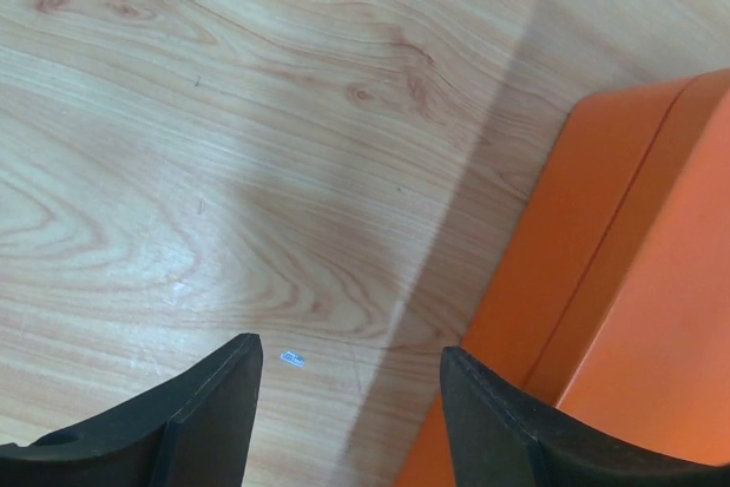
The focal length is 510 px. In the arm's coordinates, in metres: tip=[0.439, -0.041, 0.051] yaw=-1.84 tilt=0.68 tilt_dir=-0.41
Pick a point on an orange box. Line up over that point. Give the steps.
Orange box: pixel (659, 315)
Spot straight below the gripper: (339, 319)
Gap right in the picture ≈ 0.072 m
Gap up in the picture ≈ 0.019 m
Picture right, in the arm's axes = (cos(yaw), sin(yaw)) = (cos(-1.84), sin(-1.84)) = (-0.266, -0.964)
Picture up, in the arm's axes = (-sin(yaw), cos(yaw)) = (0.964, -0.266)
Move = gap right · picture right + gap up · picture up = 0.072 · (-0.266, -0.964) + 0.019 · (0.964, -0.266) = (-0.001, -0.074) m
Target = tip + move = (0.439, -0.041) + (-0.001, -0.074) = (0.438, -0.115) m
Distance to move = √((-0.001)² + (-0.074)²) = 0.074 m
Lined up before the move (within 0.02 m)? 0.074 ≥ 0.02, so no
